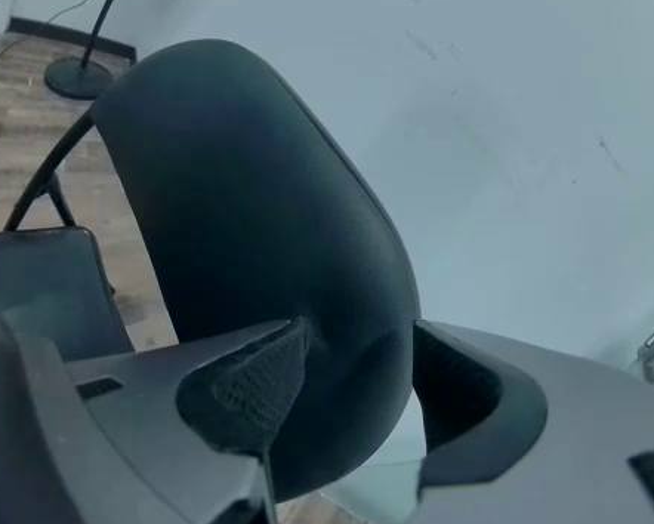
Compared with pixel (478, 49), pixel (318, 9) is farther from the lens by 102mm.
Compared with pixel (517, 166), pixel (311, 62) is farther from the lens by 111mm.
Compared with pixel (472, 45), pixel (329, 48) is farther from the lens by 124mm.
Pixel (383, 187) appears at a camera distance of 397mm.
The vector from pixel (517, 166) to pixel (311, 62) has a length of 489mm.
